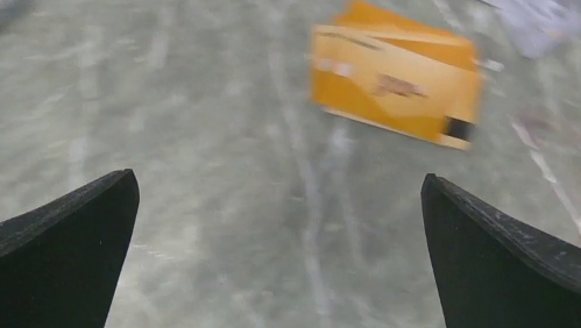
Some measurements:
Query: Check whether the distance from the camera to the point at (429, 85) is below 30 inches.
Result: Yes.
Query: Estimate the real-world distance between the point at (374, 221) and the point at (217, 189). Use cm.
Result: Estimated: 10 centimetres.
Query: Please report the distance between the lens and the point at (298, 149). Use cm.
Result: The point at (298, 149) sits about 33 centimetres away.
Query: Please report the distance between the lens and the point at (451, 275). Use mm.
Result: Maybe 123 millimetres.
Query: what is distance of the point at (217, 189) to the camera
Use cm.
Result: 32 centimetres, roughly.
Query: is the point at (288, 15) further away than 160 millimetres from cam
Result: Yes.
